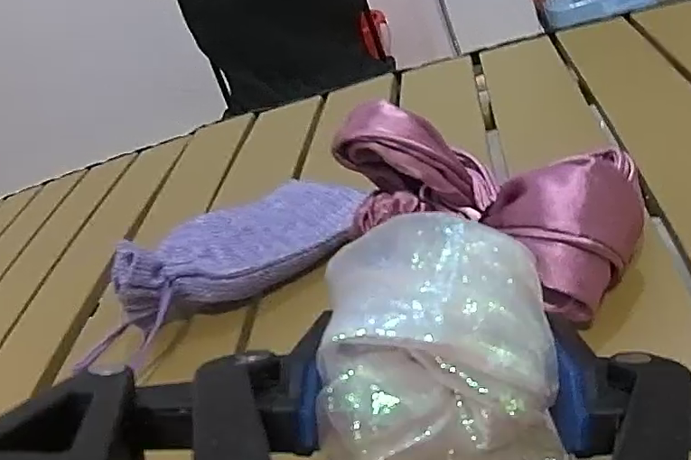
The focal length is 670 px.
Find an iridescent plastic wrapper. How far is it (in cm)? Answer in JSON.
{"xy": [439, 359], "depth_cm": 10.5}
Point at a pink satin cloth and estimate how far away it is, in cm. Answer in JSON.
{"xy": [579, 216], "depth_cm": 21.6}
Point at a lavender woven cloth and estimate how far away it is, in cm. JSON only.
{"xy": [223, 257], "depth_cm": 28.4}
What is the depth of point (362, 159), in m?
0.249
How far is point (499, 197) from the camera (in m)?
0.236
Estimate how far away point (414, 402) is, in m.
0.102
